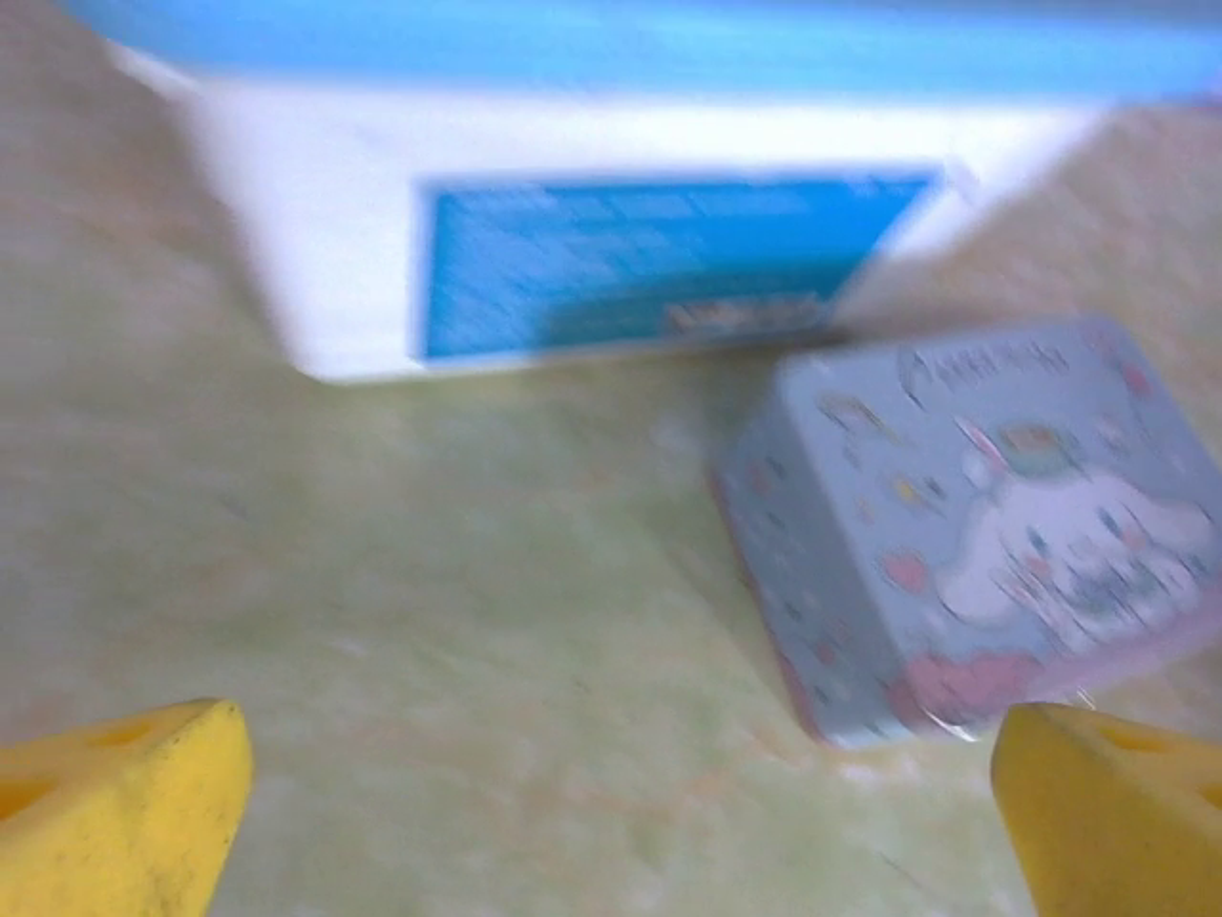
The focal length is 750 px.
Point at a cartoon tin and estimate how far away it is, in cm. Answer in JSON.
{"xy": [976, 535], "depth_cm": 24.7}
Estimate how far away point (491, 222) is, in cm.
22.2
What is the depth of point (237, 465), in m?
0.274
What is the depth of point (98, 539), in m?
0.251
